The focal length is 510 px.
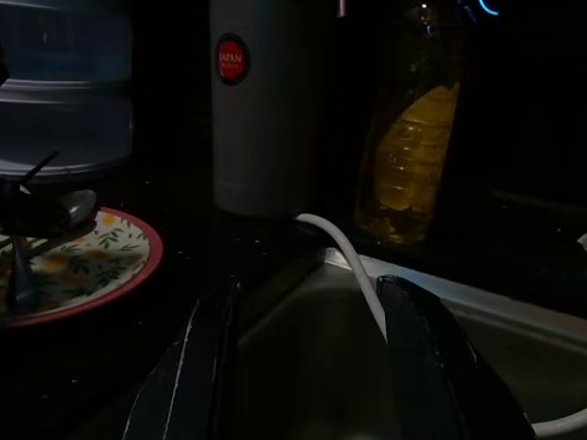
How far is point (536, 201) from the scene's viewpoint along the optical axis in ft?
1.68

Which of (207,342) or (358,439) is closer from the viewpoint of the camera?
(207,342)

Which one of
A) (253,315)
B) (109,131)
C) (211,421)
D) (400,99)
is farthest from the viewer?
(109,131)

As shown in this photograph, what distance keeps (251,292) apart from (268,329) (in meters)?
0.04

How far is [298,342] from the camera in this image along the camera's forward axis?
45.1 centimetres

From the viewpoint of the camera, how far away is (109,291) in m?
0.33

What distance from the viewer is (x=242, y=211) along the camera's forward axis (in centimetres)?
51.2

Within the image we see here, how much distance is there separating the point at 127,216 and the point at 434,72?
304 mm

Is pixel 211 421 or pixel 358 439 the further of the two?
pixel 358 439

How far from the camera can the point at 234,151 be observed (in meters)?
0.50

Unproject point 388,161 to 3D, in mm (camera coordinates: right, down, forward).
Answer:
(93, -59, 504)

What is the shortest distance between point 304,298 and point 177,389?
0.39 metres

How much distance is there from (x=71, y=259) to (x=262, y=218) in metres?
0.20

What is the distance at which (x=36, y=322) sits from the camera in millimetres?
285

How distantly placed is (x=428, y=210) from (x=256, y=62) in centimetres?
21.5

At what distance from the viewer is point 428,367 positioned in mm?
81

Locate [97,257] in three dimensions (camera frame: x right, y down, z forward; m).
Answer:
(-0.156, 0.029, 0.394)

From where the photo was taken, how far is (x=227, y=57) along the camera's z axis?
18.43 inches

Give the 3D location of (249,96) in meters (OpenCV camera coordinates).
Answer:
(-0.042, -0.117, 0.471)

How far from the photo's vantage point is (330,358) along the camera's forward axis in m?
0.47

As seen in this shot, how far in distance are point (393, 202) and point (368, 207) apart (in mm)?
29

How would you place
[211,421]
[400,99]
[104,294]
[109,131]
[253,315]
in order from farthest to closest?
[109,131] > [400,99] > [253,315] > [104,294] > [211,421]

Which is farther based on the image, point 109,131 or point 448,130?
point 109,131
